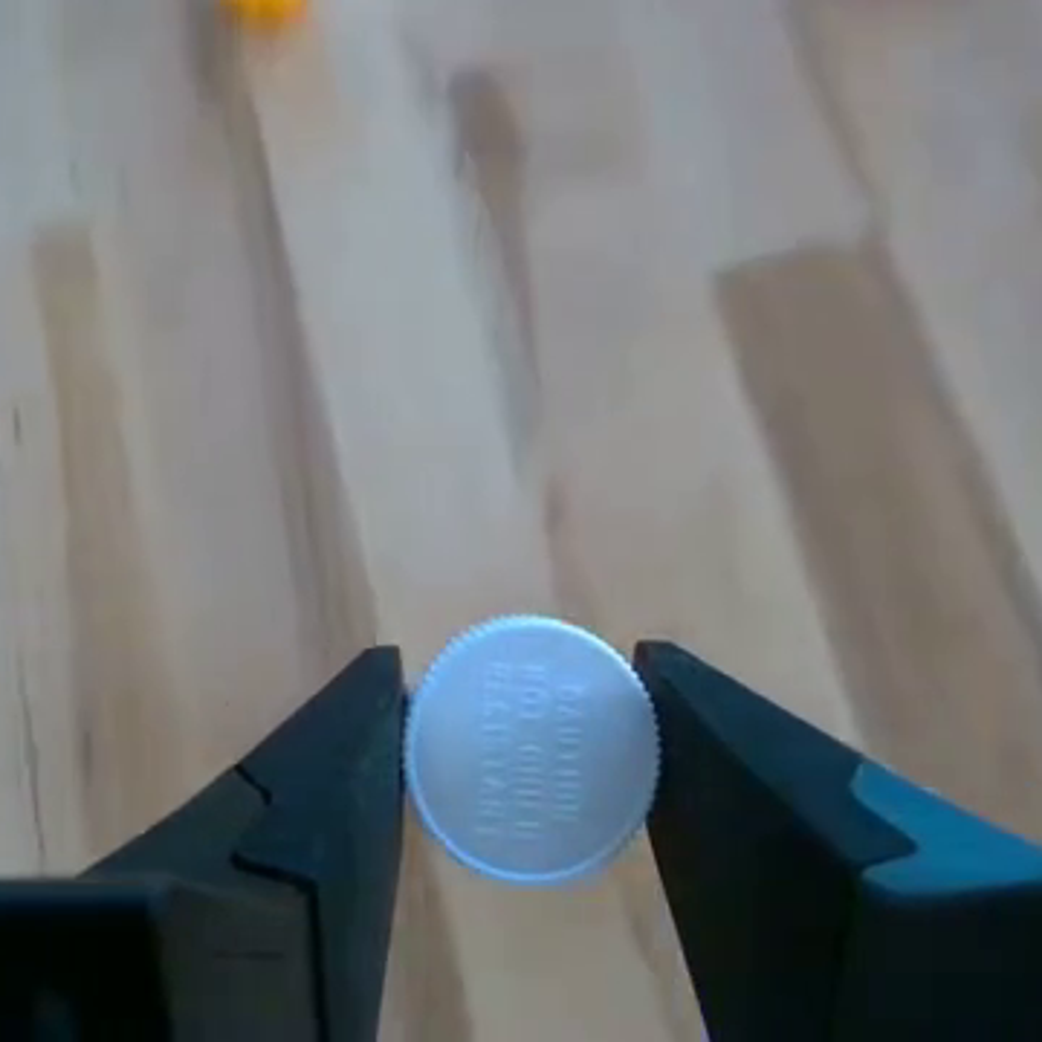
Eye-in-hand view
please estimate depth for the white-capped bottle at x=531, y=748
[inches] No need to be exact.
4 in

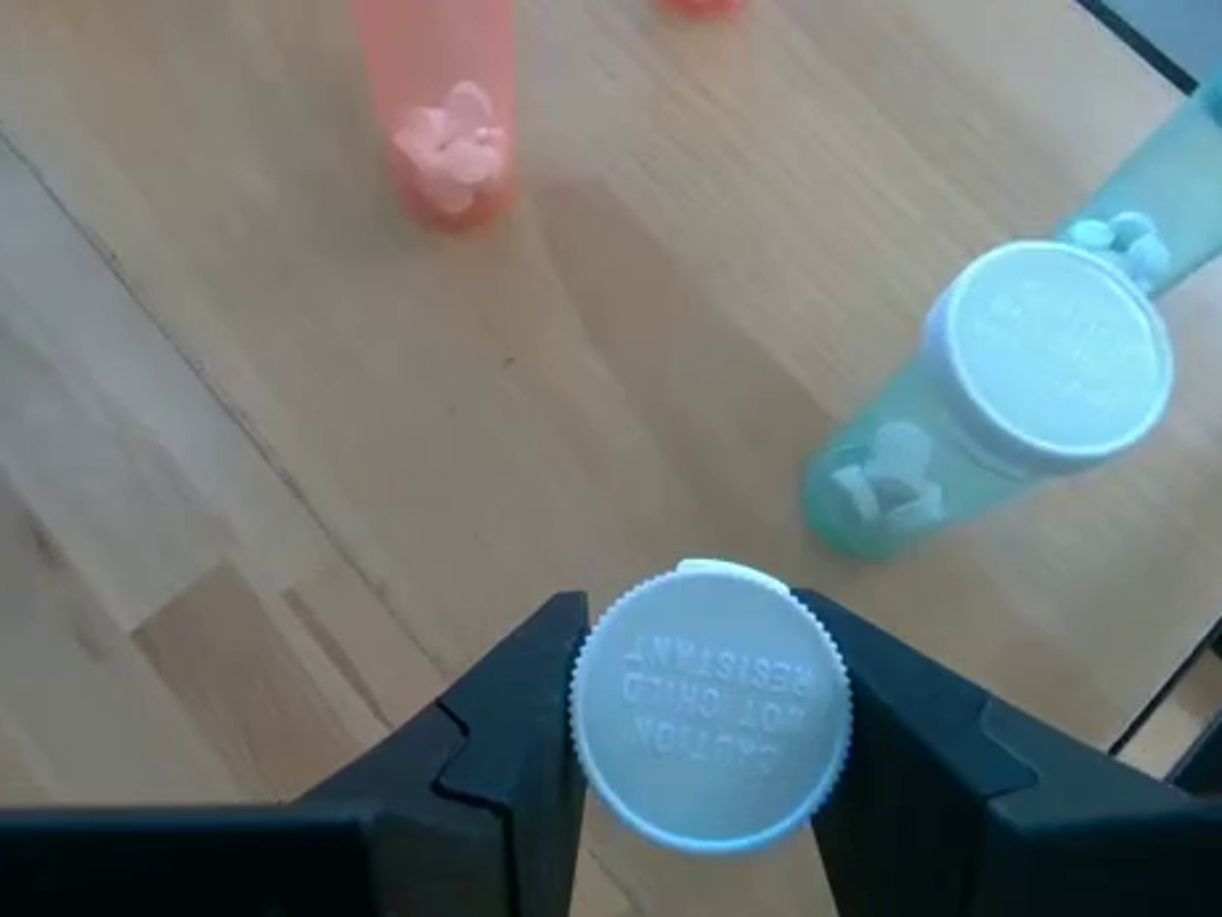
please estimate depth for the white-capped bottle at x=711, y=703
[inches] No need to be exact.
3 in

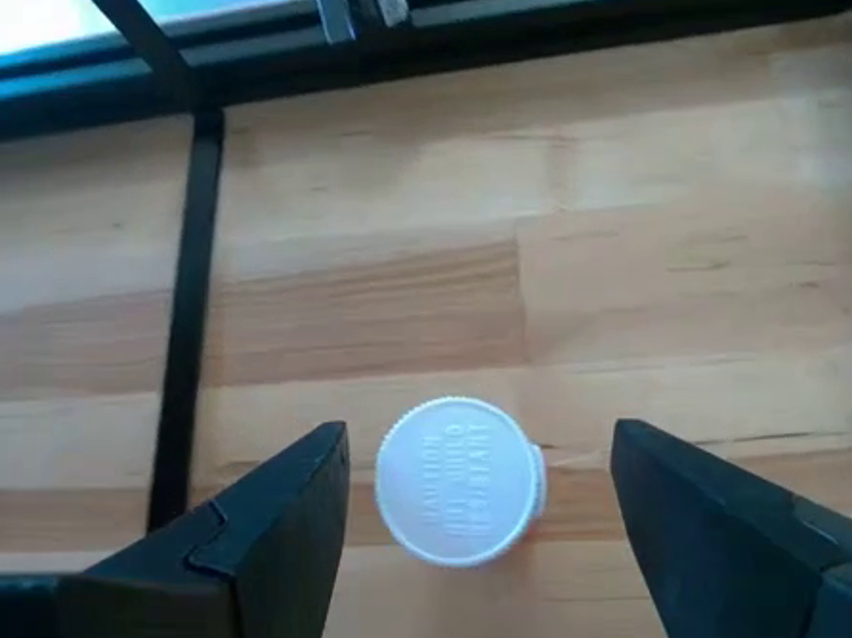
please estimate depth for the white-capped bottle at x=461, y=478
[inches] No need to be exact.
4 in

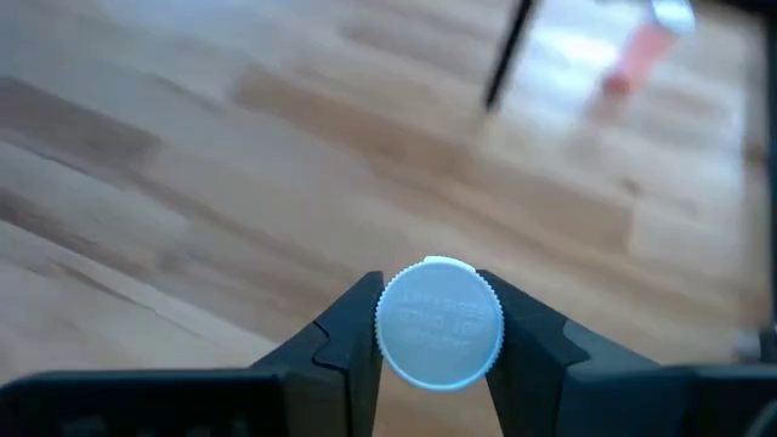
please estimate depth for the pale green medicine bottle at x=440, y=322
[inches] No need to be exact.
3 in

